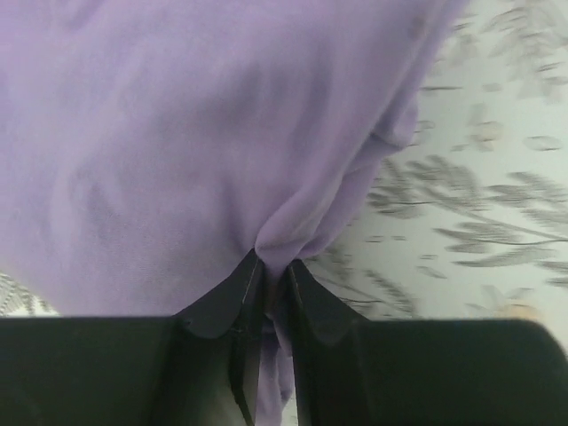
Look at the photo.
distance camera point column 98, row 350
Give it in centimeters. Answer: approx. 3.2 cm
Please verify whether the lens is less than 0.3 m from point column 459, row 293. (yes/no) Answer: yes
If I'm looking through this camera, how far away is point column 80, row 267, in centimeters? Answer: approx. 19.0 cm
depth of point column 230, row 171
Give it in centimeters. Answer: approx. 15.0 cm
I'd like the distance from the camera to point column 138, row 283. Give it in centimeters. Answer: approx. 18.0 cm
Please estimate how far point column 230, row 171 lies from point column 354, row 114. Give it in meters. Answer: approx. 0.057 m
